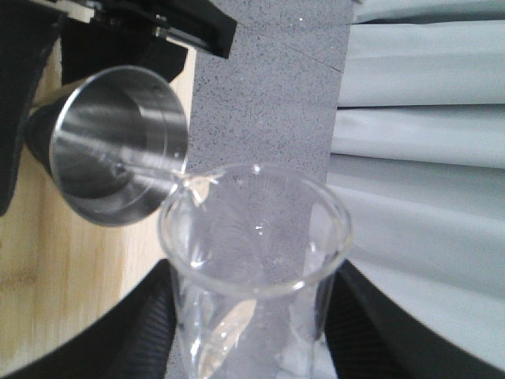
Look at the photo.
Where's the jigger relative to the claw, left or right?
left
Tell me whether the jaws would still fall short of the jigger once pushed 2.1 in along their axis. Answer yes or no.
No.
